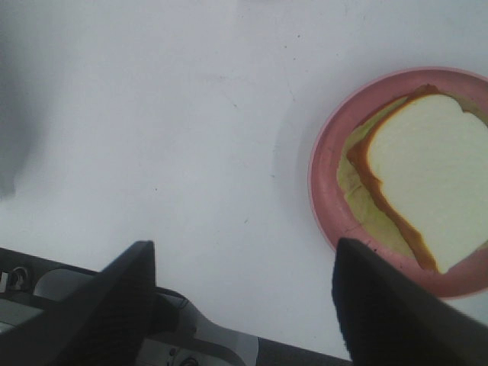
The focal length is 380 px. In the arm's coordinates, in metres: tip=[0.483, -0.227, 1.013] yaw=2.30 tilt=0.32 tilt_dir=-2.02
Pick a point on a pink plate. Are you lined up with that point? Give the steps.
Pink plate: pixel (467, 277)
Going straight down, the gripper lands at: (270, 180)
Offset right in the image ≈ 0.178 m
Offset up in the image ≈ -0.083 m
Image right, in the arm's axes = (cos(yaw), sin(yaw)) = (cos(2.30), sin(2.30)) = (-0.666, 0.746)
Image up, in the arm's axes = (-sin(yaw), cos(yaw)) = (-0.746, -0.666)
Move = offset right · image right + offset up · image up = 0.178 · (-0.666, 0.746) + (-0.083) · (-0.746, -0.666) = (-0.057, 0.188) m
New position = tip + move = (0.483, -0.227) + (-0.057, 0.188) = (0.426, -0.039) m
Length of the move = √((-0.057)² + 0.188²) = 0.196 m
Lined up (within 0.02 m)? 0.196 ≥ 0.02, so no
